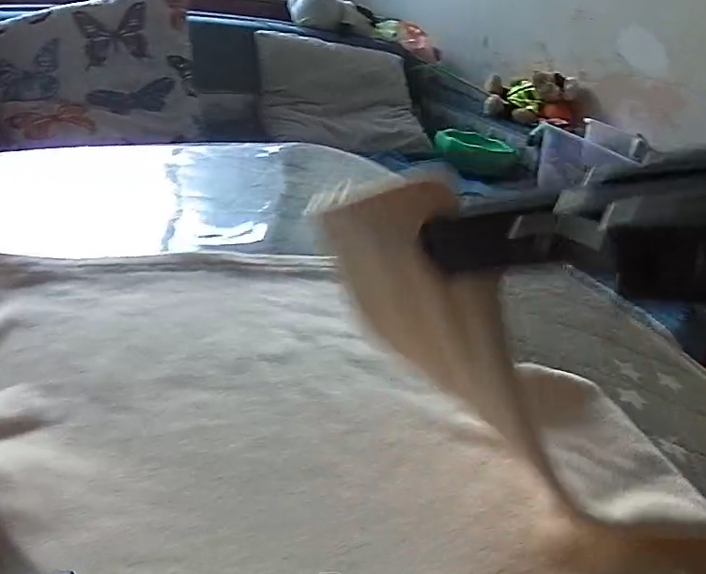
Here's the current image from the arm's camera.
<question>Compute the depth of point (631, 200) in camera coordinates.</question>
<answer>0.4 ft</answer>
<question>From the camera, how far is point (411, 20)?
Options: 2.3 ft | 4.7 ft | 9.4 ft | 1.1 ft</question>
<answer>9.4 ft</answer>
<question>depth from camera for point (505, 104)
Options: 5.4 ft | 7.8 ft</question>
<answer>7.8 ft</answer>
<question>How far off is point (411, 20) from point (334, 39)?
Options: 1.2 ft | 2.1 ft | 4.0 ft</question>
<answer>2.1 ft</answer>
<question>What is the true 3D distance from point (275, 99) to point (505, 104)?
Options: 1.3 ft | 2.6 ft</question>
<answer>2.6 ft</answer>
<question>How much distance lies between point (294, 228) and point (631, 200), point to point?
Options: 6.0 ft | 2.8 ft | 1.3 ft</question>
<answer>1.3 ft</answer>
<question>Estimate the distance from the camera to point (294, 228).
Options: 3.5 ft | 1.7 ft</question>
<answer>1.7 ft</answer>
<question>camera to point (275, 99) distance pls
Options: 7.2 ft | 5.0 ft</question>
<answer>7.2 ft</answer>
